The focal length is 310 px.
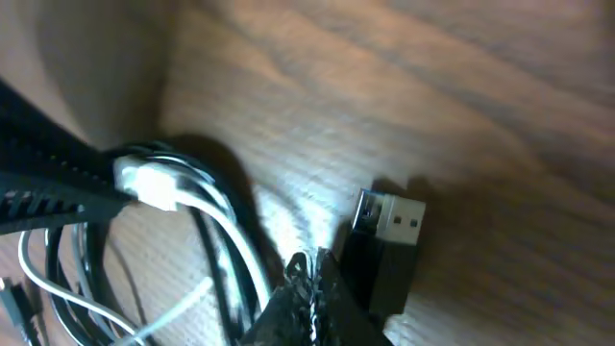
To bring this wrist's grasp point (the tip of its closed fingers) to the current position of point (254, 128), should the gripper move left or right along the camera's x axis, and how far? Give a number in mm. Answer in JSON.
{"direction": "left", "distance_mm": 18}

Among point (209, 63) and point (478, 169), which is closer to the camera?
point (478, 169)

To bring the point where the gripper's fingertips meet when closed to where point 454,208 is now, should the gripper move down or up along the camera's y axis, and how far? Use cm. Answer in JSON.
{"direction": "up", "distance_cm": 2.4}

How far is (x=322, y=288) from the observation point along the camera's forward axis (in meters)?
0.07

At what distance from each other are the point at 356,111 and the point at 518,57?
0.05 meters

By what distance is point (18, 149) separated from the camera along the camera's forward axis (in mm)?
98

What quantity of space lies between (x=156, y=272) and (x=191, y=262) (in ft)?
0.07

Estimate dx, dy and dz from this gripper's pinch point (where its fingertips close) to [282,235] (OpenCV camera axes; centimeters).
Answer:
(-0.8, -1.2, 1.8)

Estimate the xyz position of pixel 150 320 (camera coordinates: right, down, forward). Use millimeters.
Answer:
(-70, 68, 140)

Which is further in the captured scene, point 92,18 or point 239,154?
point 92,18

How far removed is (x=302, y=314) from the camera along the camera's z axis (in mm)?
62

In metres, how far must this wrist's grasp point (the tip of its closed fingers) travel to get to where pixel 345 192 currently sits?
0.03

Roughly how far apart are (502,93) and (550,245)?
0.04 m

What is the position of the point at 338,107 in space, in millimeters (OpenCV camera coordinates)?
(11, -21, 102)

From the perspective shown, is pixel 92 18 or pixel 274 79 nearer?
pixel 274 79

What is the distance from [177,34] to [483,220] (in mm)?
130

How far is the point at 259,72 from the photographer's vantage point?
4.44 inches

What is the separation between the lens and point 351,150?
102mm

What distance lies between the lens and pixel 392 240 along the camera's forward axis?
90 mm

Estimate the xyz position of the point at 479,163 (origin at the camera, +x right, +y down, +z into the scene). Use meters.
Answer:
(0.049, -0.002, 0.088)

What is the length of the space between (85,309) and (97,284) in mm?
13

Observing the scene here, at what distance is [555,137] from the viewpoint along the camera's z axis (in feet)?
0.27

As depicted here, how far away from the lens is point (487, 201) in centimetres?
8.8

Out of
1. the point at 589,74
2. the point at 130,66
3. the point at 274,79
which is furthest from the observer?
the point at 130,66

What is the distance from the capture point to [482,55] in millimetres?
86

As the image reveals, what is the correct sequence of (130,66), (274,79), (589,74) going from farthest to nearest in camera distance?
(130,66), (274,79), (589,74)

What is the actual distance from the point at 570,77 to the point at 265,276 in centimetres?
10.8
